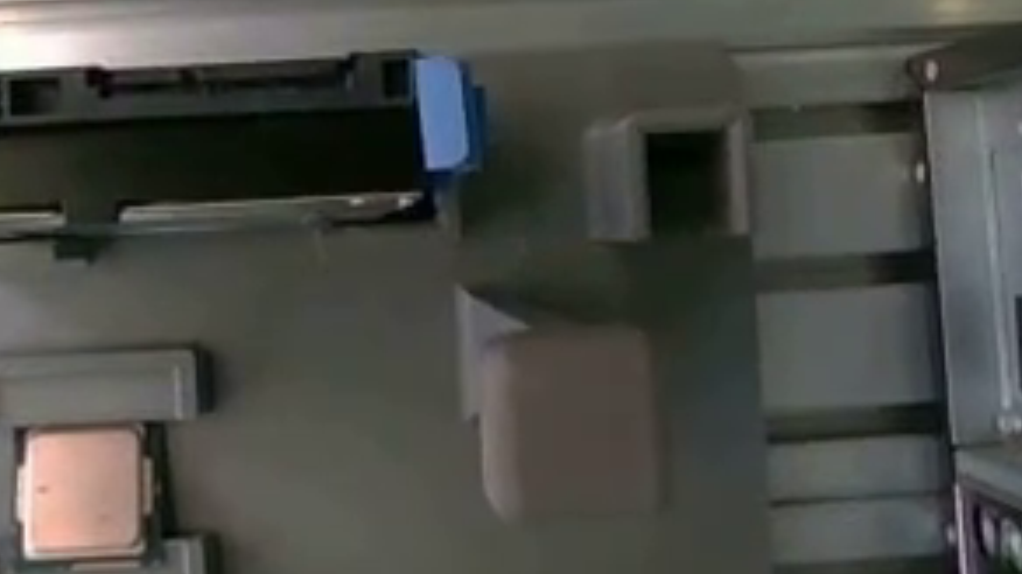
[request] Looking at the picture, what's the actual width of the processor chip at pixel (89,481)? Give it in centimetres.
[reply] Around 3.2 cm, I'd say.
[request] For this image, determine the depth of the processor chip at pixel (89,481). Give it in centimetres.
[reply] Roughly 34.3 cm.
